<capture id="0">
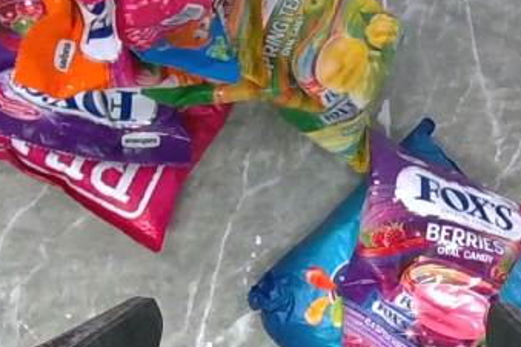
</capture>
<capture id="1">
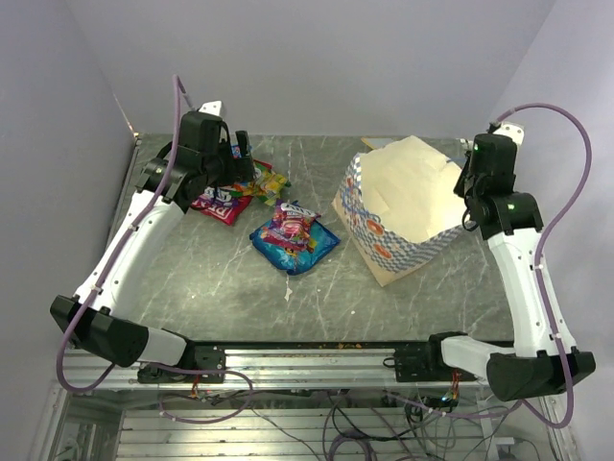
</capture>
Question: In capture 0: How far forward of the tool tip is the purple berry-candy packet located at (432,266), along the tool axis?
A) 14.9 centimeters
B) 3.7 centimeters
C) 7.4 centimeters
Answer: A

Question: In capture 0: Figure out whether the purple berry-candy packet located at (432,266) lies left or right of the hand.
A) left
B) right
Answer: B

